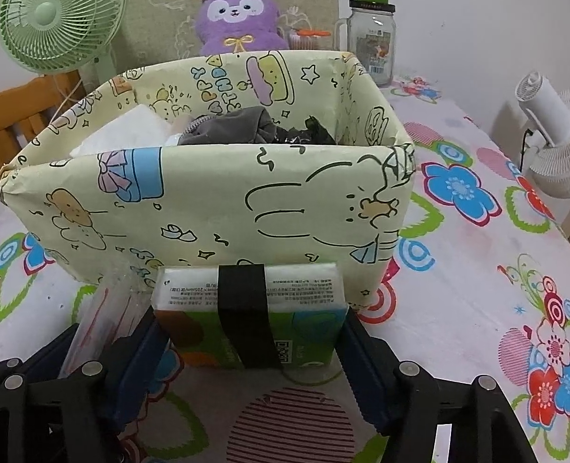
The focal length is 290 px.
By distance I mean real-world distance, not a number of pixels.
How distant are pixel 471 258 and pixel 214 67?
0.229 metres

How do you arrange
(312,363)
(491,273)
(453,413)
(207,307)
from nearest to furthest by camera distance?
(453,413) → (207,307) → (312,363) → (491,273)

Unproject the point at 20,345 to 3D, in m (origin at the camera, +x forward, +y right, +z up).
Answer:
(0.124, -0.180, -0.080)

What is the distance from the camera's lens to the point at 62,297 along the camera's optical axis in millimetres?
155

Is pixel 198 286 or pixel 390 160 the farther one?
pixel 198 286

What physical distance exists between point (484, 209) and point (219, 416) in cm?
24.6

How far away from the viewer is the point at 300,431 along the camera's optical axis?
4.27 inches

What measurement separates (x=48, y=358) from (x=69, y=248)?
2.42 inches

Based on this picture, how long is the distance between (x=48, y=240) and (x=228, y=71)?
166 mm

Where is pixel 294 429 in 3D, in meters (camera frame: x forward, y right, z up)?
(0.109, 0.007, -0.089)

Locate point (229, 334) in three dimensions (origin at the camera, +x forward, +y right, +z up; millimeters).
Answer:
(104, -20, -40)

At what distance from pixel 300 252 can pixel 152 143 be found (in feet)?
0.471

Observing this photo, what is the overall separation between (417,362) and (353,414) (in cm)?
4.3

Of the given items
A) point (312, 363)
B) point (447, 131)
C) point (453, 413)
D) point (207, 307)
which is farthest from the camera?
point (447, 131)

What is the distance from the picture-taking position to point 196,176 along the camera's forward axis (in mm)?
82

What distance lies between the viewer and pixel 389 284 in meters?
0.162

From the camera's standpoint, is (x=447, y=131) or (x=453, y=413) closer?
(x=453, y=413)

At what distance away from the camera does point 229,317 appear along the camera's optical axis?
0.096 m

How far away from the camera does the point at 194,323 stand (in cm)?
10.0

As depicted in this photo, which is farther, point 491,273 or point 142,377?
point 491,273

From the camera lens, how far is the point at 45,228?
0.110 meters

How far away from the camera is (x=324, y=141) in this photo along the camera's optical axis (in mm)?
181

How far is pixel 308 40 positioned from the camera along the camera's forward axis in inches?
15.30
